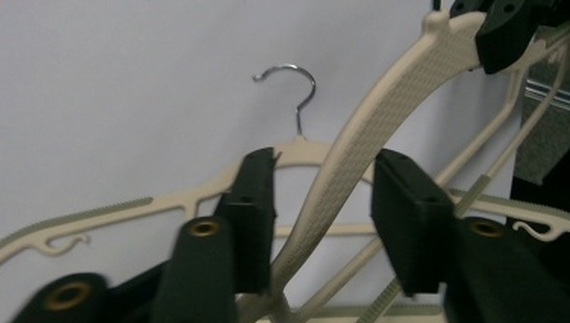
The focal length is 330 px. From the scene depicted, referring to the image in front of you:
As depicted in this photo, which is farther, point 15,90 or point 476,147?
point 15,90

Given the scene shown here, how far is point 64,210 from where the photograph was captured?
221 mm

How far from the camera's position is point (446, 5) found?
328 mm

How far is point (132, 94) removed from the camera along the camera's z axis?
27.2 centimetres

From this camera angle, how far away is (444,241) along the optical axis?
73 mm

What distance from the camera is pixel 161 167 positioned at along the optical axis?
0.237m

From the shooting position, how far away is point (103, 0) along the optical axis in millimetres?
336

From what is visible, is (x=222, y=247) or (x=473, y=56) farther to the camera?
(x=473, y=56)

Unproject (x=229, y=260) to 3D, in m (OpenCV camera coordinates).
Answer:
(-0.011, 0.019, 0.063)

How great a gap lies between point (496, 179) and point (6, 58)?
417 mm

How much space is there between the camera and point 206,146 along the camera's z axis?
0.246 meters

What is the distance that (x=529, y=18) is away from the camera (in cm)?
9.4

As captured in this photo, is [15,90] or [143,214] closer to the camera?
[143,214]

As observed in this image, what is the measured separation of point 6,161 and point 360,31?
309mm

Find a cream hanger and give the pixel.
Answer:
(378,122)

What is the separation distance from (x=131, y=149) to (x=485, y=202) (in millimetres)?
256

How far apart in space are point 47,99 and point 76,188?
0.095 m

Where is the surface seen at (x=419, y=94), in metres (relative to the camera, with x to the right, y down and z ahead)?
(0.037, -0.018, 0.089)
